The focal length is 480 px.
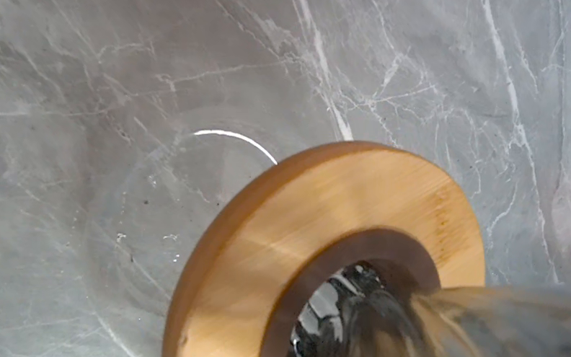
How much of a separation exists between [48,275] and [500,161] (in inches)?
10.92

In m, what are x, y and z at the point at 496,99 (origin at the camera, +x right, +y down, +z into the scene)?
(0.139, -0.048, 0.310)

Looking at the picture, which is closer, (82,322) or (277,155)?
(82,322)

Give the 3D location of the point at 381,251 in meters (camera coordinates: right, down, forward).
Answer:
(0.026, 0.018, 0.127)

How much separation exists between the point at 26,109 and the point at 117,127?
0.033m

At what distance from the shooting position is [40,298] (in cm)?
21.0

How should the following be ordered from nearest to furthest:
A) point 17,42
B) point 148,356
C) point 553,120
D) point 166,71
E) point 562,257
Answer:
point 17,42
point 166,71
point 148,356
point 553,120
point 562,257

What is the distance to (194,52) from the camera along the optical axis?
0.713 ft

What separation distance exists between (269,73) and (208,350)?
15.0 cm

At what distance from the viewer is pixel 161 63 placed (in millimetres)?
212

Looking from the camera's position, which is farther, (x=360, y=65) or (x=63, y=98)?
(x=360, y=65)

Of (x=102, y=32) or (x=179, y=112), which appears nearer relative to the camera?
(x=102, y=32)

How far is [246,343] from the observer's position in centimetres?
11.4

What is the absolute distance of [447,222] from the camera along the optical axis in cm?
13.6

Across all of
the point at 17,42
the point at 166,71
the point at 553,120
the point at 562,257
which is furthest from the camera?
the point at 562,257

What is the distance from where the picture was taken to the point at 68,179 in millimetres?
206

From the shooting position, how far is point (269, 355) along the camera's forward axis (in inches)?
4.64

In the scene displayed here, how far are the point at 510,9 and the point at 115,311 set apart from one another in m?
0.278

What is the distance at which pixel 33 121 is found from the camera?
0.642 ft

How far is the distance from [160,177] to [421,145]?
154 millimetres

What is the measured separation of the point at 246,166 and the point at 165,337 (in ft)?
0.437

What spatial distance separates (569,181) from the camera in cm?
36.9

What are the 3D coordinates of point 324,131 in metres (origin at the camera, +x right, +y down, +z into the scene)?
(0.021, -0.023, 0.256)
